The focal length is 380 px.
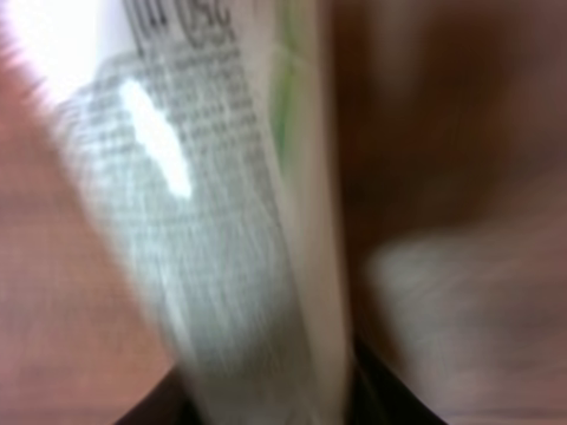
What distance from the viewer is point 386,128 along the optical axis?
0.09 meters

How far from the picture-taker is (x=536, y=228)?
9.4cm

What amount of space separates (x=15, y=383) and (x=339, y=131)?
209 mm

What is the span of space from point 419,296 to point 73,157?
0.11 meters

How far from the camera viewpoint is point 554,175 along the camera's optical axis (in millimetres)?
87

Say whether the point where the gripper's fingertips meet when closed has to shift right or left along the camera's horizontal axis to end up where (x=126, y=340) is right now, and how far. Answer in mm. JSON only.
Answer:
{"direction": "left", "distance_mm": 63}

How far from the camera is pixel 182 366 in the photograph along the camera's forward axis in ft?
0.24

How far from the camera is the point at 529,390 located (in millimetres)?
118

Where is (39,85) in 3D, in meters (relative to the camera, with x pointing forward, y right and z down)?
(0.107, -0.069, -0.036)

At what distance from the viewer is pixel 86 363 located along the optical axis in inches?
6.65

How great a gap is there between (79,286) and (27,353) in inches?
2.54

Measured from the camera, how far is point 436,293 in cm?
11.0

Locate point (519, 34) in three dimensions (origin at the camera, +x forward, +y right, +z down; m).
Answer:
(0.077, 0.048, -0.036)

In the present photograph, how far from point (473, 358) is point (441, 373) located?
1.2 centimetres

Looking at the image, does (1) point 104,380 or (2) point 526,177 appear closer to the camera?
(2) point 526,177

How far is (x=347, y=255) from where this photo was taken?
0.11 metres

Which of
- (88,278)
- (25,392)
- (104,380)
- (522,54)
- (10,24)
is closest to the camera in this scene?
(522,54)

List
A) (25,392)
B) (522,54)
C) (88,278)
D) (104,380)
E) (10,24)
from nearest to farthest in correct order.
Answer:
(522,54)
(10,24)
(88,278)
(104,380)
(25,392)

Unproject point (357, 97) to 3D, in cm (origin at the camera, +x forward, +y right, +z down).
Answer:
(9.0, 1.7, -2.7)

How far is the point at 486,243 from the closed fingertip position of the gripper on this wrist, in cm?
5.9

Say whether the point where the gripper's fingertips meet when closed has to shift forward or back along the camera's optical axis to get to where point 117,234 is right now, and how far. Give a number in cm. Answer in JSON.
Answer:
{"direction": "forward", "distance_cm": 3.3}

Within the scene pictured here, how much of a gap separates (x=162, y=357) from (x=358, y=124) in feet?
0.40

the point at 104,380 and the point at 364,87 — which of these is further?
the point at 104,380

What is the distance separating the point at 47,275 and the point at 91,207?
44 mm

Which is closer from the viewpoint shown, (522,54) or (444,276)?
(522,54)

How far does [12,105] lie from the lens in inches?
4.49

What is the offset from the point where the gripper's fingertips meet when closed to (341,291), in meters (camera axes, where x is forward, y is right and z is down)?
(0.022, 0.019, -0.010)
